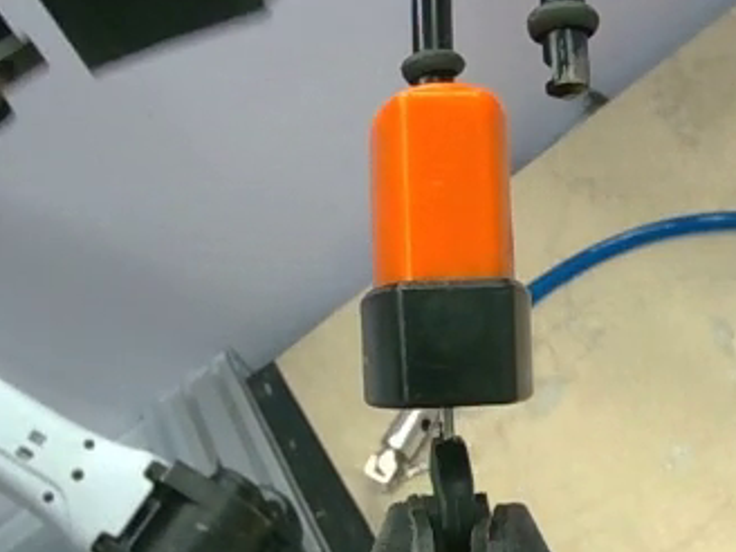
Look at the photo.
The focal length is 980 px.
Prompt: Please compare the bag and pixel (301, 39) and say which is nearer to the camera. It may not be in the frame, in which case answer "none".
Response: none

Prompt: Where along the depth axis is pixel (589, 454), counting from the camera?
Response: The depth of pixel (589, 454) is 60.1 cm.

